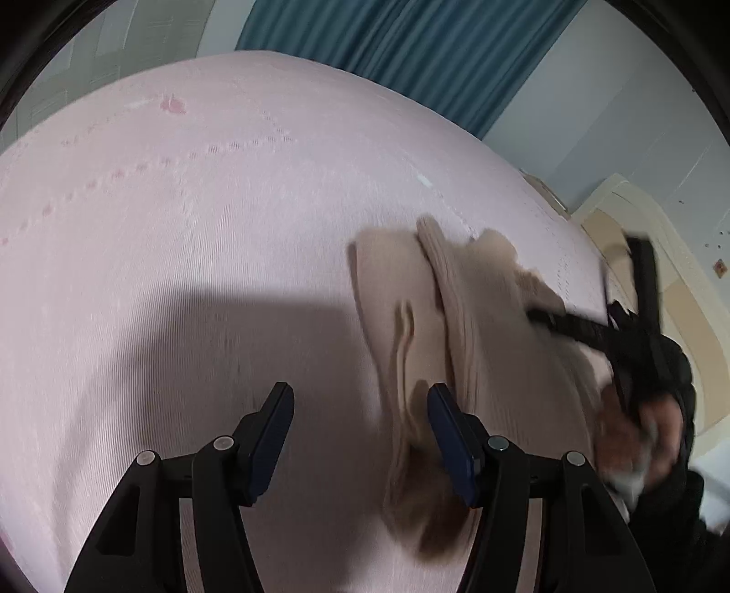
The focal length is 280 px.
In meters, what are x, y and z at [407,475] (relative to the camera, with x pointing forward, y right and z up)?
(0.128, 0.024, -0.082)

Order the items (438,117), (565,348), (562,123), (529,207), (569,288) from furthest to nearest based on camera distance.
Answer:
(562,123), (438,117), (529,207), (569,288), (565,348)

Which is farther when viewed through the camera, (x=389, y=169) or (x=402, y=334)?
(x=389, y=169)

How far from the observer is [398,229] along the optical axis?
0.266 meters

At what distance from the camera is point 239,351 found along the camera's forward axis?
0.137 m

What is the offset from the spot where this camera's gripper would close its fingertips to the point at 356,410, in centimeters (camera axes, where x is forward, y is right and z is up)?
(1.7, -0.2, -1.6)

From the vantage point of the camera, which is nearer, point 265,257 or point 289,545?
point 289,545

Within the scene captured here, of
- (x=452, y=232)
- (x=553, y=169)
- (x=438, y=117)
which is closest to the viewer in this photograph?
(x=452, y=232)

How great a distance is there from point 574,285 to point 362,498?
0.655 metres

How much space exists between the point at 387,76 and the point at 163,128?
5.754ft

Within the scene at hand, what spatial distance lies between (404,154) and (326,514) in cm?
49.6

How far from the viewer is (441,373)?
153 millimetres

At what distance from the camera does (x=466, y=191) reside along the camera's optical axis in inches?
18.17

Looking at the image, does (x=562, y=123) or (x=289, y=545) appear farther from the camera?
(x=562, y=123)

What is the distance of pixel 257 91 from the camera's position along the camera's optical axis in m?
0.379

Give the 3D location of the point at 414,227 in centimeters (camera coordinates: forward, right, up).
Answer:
(28.2, 5.6, 9.3)

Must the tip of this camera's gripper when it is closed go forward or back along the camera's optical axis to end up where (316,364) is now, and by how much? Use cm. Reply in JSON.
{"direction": "forward", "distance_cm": 2.3}

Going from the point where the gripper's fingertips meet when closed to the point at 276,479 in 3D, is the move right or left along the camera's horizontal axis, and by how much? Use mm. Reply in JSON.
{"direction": "left", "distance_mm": 39}

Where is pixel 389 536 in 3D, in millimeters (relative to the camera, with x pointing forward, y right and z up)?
(112, 15, -113)

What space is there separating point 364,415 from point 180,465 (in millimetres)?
102

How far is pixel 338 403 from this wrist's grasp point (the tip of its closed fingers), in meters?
0.022

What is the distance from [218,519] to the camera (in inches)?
1.75

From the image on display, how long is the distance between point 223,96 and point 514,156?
218.9 centimetres

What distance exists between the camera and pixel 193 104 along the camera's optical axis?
0.274m

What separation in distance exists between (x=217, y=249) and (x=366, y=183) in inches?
7.86

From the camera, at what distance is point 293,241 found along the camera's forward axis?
0.198 meters

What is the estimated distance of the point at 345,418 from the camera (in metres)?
0.142
